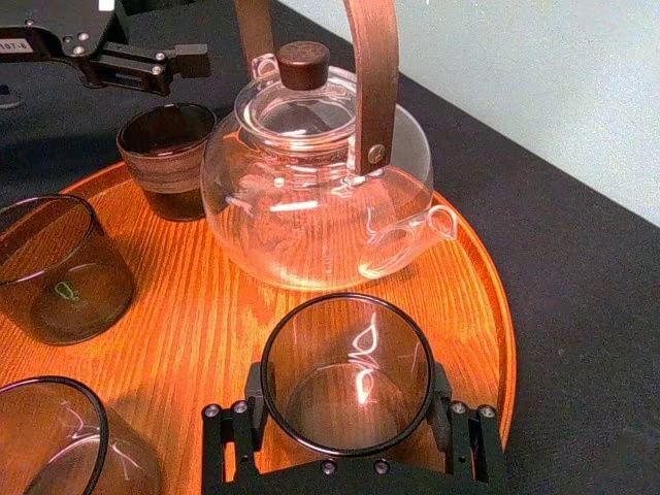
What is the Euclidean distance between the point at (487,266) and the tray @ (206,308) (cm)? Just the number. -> 17.6
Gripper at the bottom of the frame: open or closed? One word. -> Open
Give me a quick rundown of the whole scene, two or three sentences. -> A round orange wood-grain tray sits on a dark surface, holding a clear glass teapot with a brown strap-like handle and several dark tinted glass cups. A black gripper is at the bottom of the frame around one of the cups, and part of another black robot arm shows at top left. A pale wall or panel fills the upper right.
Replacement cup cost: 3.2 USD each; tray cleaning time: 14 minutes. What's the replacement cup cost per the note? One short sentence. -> Each replacement cup costs 3.2 USD.
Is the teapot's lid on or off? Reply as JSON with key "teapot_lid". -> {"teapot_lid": "on"}
